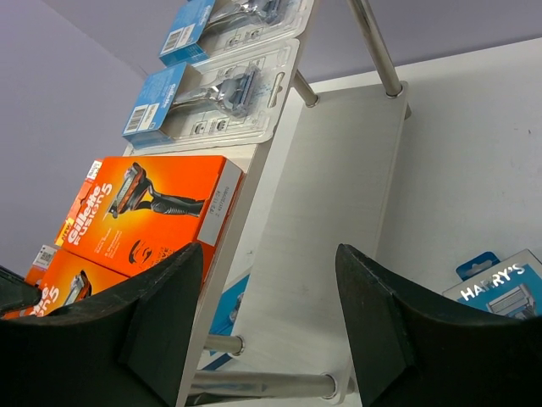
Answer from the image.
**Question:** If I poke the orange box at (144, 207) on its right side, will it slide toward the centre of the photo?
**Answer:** No

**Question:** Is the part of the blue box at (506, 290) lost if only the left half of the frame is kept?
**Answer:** Yes

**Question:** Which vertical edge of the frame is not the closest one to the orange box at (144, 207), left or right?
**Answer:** Right

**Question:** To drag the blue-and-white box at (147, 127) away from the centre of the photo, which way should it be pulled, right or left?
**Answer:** Left

